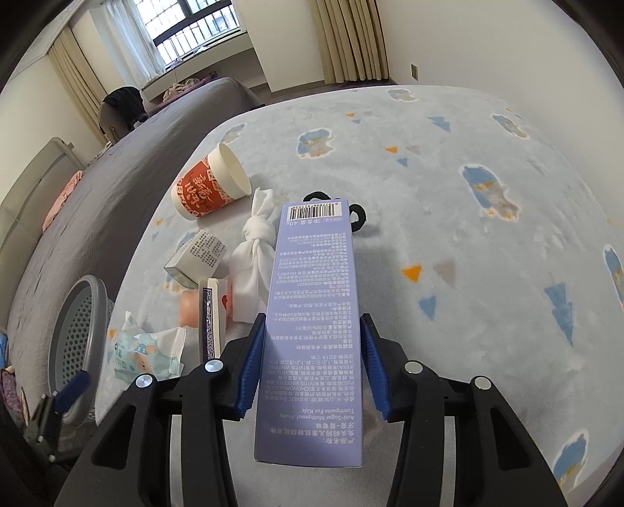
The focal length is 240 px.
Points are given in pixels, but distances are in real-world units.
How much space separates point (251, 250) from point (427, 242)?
148 mm

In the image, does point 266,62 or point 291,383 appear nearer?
point 291,383

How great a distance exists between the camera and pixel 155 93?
1.699 metres

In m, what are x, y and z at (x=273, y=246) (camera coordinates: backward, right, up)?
(-0.211, -0.035, 0.018)

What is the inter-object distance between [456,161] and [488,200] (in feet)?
0.226

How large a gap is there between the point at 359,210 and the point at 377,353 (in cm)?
12.7

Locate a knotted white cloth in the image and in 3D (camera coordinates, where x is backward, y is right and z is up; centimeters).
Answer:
(257,250), at (-19.6, -4.7, 1.4)

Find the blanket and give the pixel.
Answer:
(468, 234)

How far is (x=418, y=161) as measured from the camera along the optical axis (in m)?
0.239

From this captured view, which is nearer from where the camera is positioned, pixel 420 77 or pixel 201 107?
pixel 201 107

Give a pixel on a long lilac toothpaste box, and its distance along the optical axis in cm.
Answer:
[312, 308], 10.9 cm

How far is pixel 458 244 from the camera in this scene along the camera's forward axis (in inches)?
6.86

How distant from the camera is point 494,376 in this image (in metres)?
0.116

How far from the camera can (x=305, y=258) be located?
0.126 meters

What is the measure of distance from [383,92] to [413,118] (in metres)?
0.148

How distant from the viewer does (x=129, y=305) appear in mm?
232

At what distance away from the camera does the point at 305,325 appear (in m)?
0.105

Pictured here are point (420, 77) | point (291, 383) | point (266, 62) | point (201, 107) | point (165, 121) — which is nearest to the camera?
point (291, 383)

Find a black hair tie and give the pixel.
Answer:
[360,220]

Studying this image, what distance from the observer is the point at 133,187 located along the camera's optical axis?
0.520 meters

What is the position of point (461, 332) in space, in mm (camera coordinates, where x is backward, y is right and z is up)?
(-140, 103, -46)
